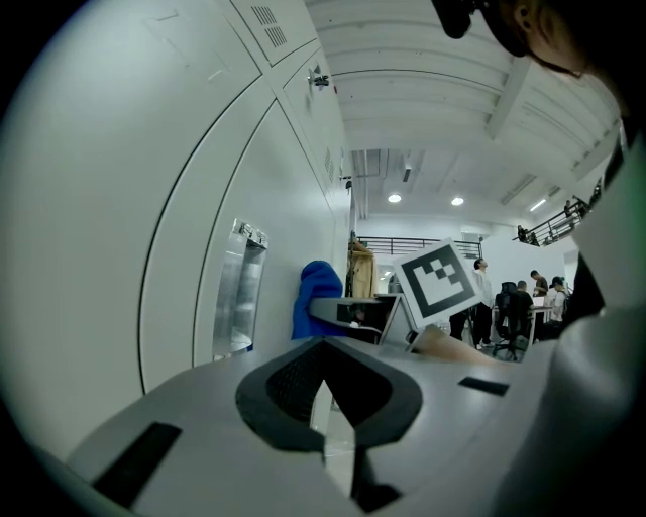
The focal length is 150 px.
The camera sees point (290, 293) at a depth of 18.1cm.
Looking at point (437, 302) and point (379, 123), what sits nearer the lens is point (437, 302).
distance from point (255, 167) to point (379, 123) is roughly 183.9cm
Point (254, 323) is at a depth of 12.0cm.
